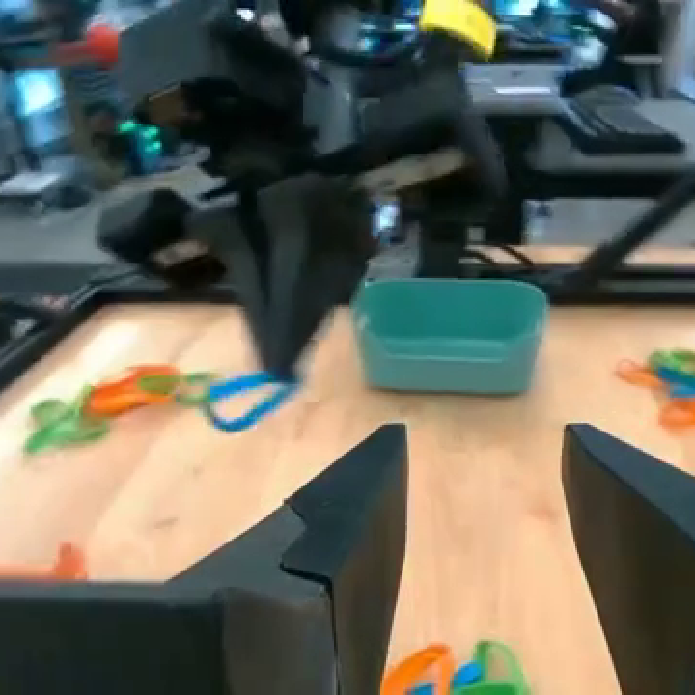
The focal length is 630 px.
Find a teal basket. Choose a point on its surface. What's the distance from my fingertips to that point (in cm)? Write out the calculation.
Where the fingertips would meet: at (490, 462), depth ≈ 11.0 cm
Teal basket: at (450, 331), depth ≈ 56.2 cm
Ahead = object depth - fingertip depth = 56.2 - 11.0 = 45.2 cm
Right of the fingertips ≈ 0.7 cm
Down from the fingertips ≈ -3.9 cm
Distance = sqrt(ahead^2 + right^2 + down^2) = sqrt(45.2^2 + 0.7^2 + (-3.9)^2) = 45.4 cm
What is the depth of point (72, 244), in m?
3.32
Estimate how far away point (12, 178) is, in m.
3.88
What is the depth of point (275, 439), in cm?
45.3
